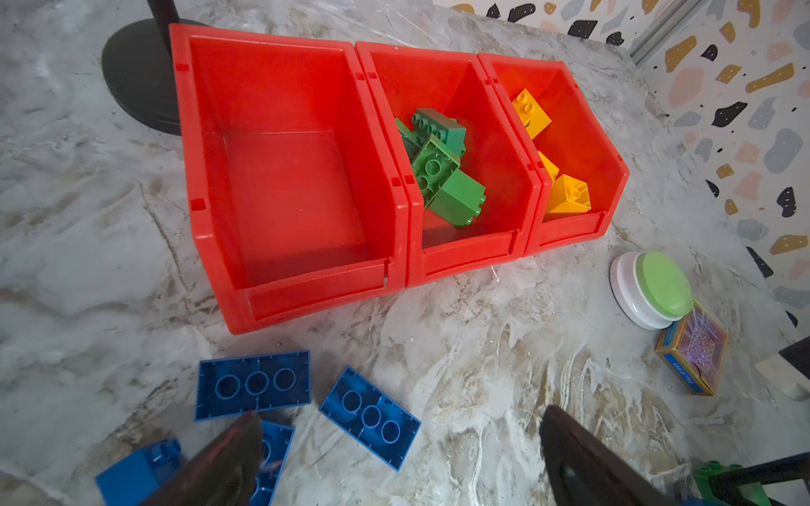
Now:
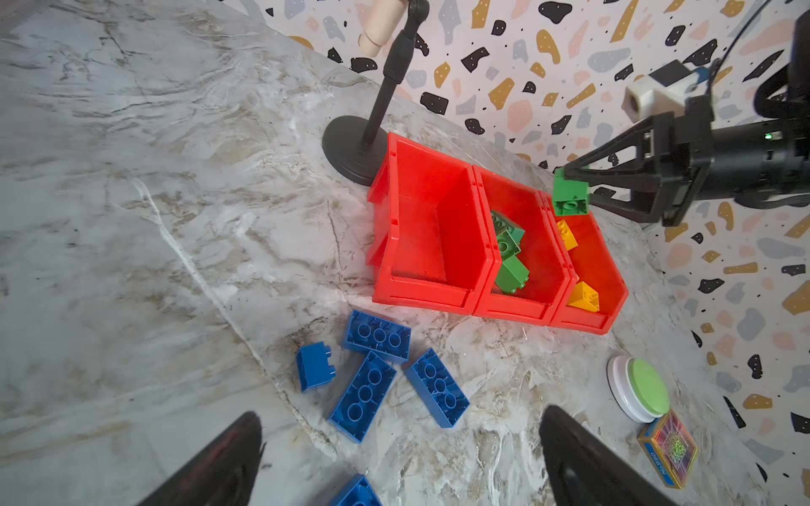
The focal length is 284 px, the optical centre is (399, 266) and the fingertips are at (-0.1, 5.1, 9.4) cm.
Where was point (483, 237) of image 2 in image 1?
[387, 168]
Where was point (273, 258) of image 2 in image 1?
[53, 319]
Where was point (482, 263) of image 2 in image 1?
[394, 214]
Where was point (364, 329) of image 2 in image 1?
[227, 385]
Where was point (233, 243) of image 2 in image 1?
out of view
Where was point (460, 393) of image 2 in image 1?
[405, 413]
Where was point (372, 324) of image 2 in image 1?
[239, 372]
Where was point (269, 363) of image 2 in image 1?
[82, 495]
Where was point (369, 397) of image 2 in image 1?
[256, 488]
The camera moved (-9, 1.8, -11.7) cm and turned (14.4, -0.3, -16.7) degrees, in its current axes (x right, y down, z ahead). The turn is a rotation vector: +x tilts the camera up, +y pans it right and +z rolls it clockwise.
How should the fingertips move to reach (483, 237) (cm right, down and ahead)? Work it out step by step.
Match in image 1: (387, 168)
Lens distortion: small
With the camera's turn undone = (387, 168) rotated by (-14.4, 0.3, 16.7) degrees = (406, 243)
Parallax in x = 406 - 483 = -77 px
Pixels from centre = 406 - 399 = 7 px
Depth = (focal length * move right - pixels from centre * move ahead) / parallax = (284 * (-9) - 7 * (-11.7)) / (-77) = (-2556 - (-81.9)) / (-77) = -2474.1 / (-77) = 32.1 cm
Right of the camera: about 9.5 cm
Down from the camera: about -3.1 cm
From the fingertips = (right, down, depth) - fingertips = (9.5, -3.1, 32.1) - (-0.1, 5.1, 9.4) = (9.6, -8.2, 22.7) cm
Between the fingers? no
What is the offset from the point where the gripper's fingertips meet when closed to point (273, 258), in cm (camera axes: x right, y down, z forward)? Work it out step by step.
Match in image 1: (53, 319)
Lens distortion: small
With the camera's turn undone = (53, 319) rotated by (-14.4, 0.3, 16.7) degrees = (34, 287)
Parallax in x = 34 - 273 = -239 px
Pixels from centre = 34 - 399 = -365 px
Depth = (focal length * move right - pixels from centre * move ahead) / parallax = (284 * (-9) - (-365) * (-11.7)) / (-239) = (-2556 - 4270.5) / (-239) = -6826.5 / (-239) = 28.6 cm
Right of the camera = (x - centre x) * depth / focal length = (273 - 399) * 28.6 / 284 = -12.7 cm
Down from the camera = (y - centre y) * depth / focal length = (258 - 266) * 28.6 / 284 = -0.8 cm
From the fingertips = (right, down, depth) - fingertips = (-12.7, -0.8, 28.6) - (-0.1, 5.1, 9.4) = (-12.6, -5.9, 19.2) cm
Between the fingers? no
